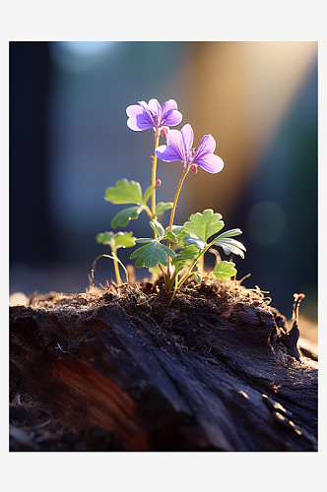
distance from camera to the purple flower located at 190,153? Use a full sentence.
In this image, the depth of the purple flower located at 190,153 is roughly 9.9 cm.
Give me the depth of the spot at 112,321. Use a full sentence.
The spot at 112,321 has a depth from the camera of 8.5 cm.
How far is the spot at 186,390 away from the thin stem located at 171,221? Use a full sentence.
The estimated distance from the thin stem located at 171,221 to the spot at 186,390 is 4.9 cm.
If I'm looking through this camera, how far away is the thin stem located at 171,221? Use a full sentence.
Looking through the camera, the thin stem located at 171,221 is about 10.3 cm away.
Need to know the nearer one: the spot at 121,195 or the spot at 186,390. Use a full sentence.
Weighing the spot at 121,195 against the spot at 186,390 for camera distance, the nearer is the spot at 186,390.
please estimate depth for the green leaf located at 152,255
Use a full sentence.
The distance between the lens and the green leaf located at 152,255 is 9.2 cm.
